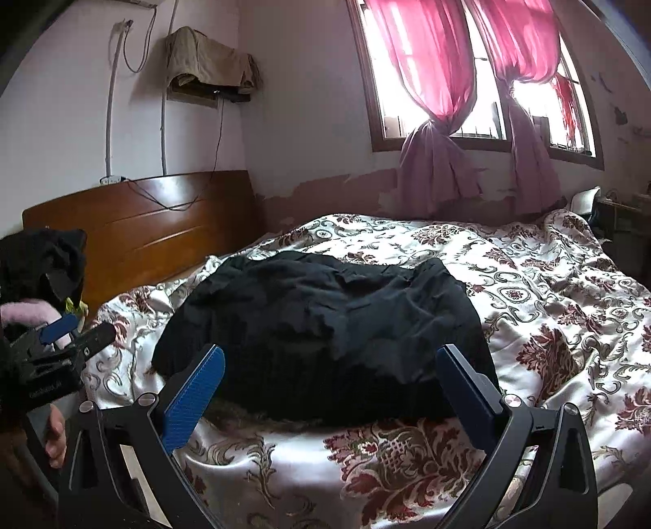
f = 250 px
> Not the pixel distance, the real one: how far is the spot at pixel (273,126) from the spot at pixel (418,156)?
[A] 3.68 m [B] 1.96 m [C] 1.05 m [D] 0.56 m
C
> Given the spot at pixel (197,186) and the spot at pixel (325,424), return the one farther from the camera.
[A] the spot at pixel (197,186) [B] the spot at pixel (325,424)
A
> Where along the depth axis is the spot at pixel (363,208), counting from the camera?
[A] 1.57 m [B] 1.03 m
A
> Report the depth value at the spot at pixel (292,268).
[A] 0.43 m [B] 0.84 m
A
